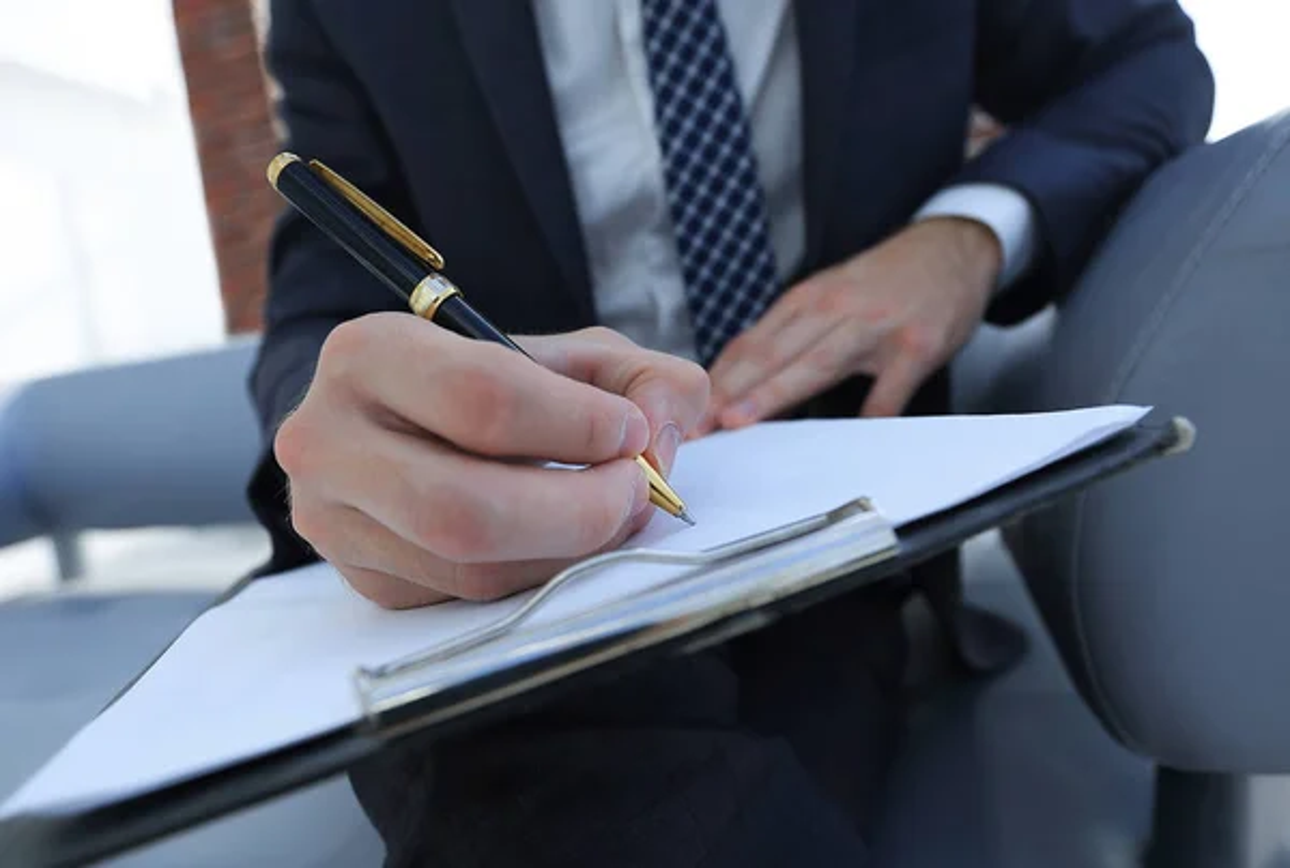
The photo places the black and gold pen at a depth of 314 mm.
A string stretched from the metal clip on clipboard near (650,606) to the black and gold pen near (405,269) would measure 129 mm.
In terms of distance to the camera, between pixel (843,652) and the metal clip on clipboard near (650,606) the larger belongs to pixel (843,652).
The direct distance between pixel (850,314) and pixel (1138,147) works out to 126 mm.
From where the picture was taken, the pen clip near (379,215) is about 323 mm away.
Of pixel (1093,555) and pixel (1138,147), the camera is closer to pixel (1093,555).
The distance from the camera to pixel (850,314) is 446 mm.
